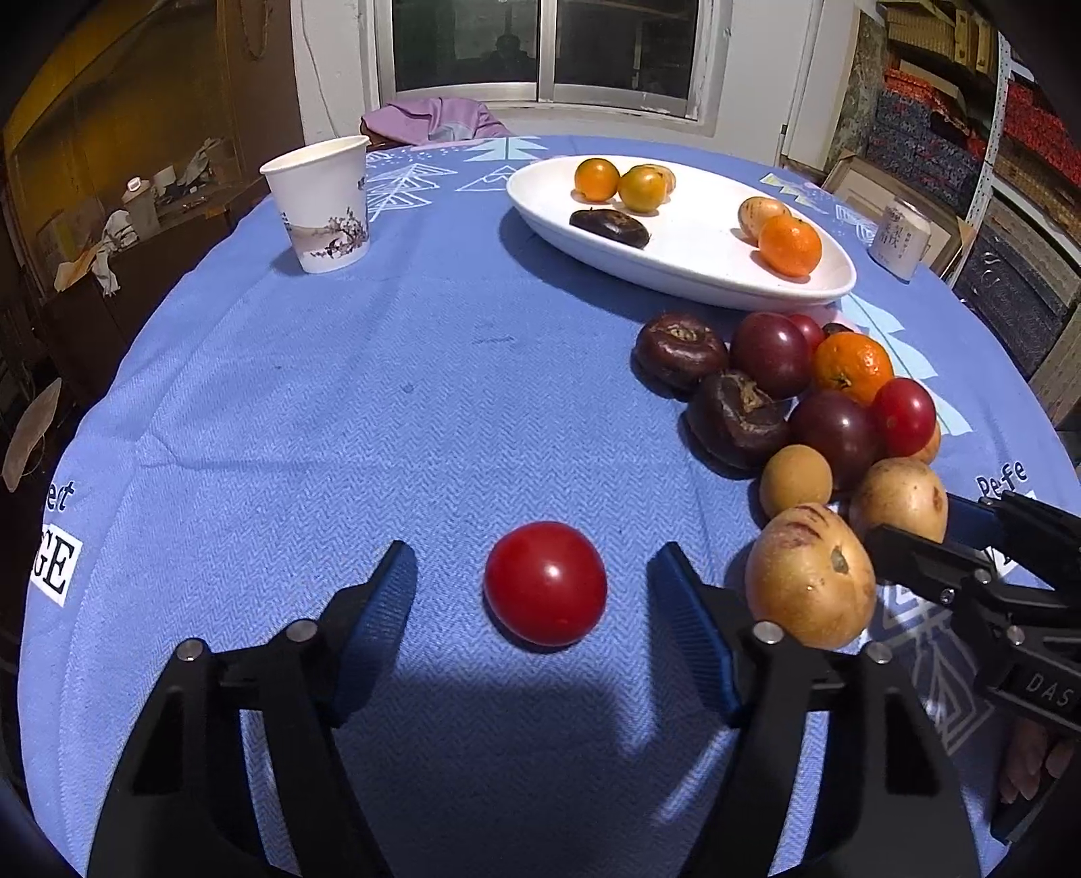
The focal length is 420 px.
**Before I do anything, I need to know how wide the red tomato at (546,584) is.**
1.2 inches

**Which one is closer to the lens, the paper cup at (324,202) or the red tomato at (546,584), in this image?**
The red tomato

**Next, the distance between the red tomato at (546,584) and the paper cup at (324,202).**
9.6 inches

**What's the range from the camera to the striped yellow fruit at (809,575)?**
3.4 inches

